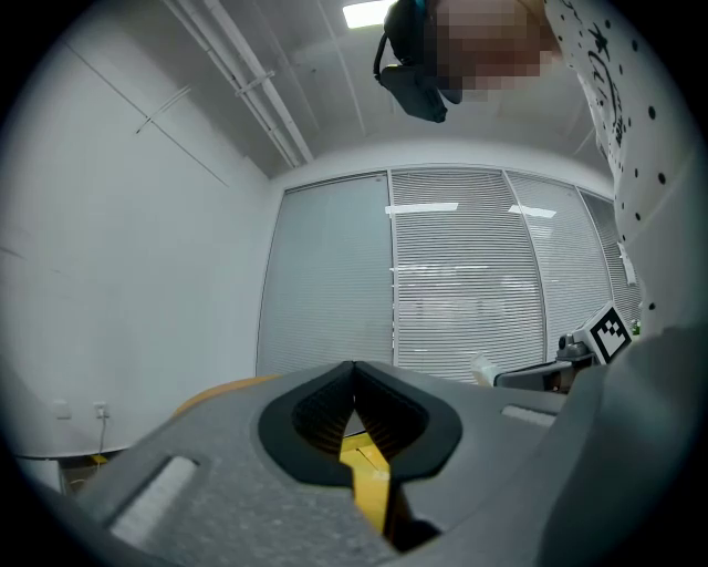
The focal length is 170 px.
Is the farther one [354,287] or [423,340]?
[354,287]

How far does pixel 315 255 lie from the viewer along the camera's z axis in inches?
47.69

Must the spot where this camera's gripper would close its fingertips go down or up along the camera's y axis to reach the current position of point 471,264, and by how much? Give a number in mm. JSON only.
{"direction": "up", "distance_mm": 158}

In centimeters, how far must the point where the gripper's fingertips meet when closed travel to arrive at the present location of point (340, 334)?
98.3

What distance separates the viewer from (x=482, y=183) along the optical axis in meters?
1.008

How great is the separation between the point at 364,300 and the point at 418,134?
1.663 m

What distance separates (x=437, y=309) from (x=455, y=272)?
25.8cm

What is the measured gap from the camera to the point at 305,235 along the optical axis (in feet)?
4.172

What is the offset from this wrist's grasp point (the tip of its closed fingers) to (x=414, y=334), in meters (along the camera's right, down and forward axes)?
(0.353, 0.272, 0.828)

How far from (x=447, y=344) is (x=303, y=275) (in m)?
1.062

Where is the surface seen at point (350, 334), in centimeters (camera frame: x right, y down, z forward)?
(-2.2, 34.6, 102.8)

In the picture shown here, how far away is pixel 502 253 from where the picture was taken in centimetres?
89.4

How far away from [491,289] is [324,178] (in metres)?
1.543

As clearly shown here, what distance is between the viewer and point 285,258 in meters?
1.265

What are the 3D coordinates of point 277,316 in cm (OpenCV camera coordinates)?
(-57.2, 26.8, 117.2)

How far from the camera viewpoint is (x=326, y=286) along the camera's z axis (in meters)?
1.137

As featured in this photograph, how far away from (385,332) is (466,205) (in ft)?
3.471

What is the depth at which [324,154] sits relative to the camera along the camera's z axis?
4.726 feet

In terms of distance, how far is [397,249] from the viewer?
42.09 inches

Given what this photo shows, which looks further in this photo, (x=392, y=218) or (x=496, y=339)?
(x=392, y=218)

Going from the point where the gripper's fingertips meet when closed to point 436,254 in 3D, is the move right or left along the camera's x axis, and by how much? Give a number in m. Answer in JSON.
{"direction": "right", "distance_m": 0.524}

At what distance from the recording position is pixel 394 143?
128.3 centimetres

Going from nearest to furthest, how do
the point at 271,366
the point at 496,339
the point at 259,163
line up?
the point at 496,339, the point at 271,366, the point at 259,163

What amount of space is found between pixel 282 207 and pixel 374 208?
2.784 ft

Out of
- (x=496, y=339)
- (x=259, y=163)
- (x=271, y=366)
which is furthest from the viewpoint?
(x=259, y=163)

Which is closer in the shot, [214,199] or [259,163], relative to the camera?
[214,199]

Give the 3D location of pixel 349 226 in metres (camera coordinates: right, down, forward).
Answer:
(-0.034, -0.400, 1.201)
